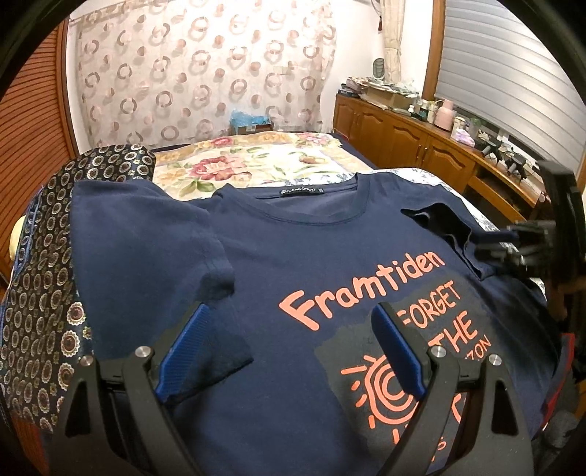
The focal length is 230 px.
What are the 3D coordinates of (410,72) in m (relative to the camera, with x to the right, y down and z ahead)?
(1.048, -1.494, 1.336)

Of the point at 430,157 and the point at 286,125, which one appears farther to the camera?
the point at 286,125

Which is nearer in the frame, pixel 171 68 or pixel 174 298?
pixel 174 298

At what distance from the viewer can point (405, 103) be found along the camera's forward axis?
131.5 cm

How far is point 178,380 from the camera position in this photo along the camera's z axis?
0.228 ft

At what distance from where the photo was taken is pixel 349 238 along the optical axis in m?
0.244

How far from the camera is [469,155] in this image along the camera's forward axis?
88.6cm

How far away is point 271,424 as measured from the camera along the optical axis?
0.109m

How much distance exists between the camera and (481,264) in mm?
222

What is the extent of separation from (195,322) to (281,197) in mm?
217

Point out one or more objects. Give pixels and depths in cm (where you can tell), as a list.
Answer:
- bed (256, 161): 100.3 cm
- patterned silky cloth (40, 293)
- navy T-shirt (311, 249): 22.7 cm

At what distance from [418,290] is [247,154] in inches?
41.45

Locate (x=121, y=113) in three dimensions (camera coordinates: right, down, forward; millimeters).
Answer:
(-1374, -1050, 1204)

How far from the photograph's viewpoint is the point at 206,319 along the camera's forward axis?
0.371ft

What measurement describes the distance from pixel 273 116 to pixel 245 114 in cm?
24.5

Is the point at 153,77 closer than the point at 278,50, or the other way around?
the point at 153,77

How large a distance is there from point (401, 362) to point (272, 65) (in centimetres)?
207.1

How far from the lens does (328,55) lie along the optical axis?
148.9 centimetres
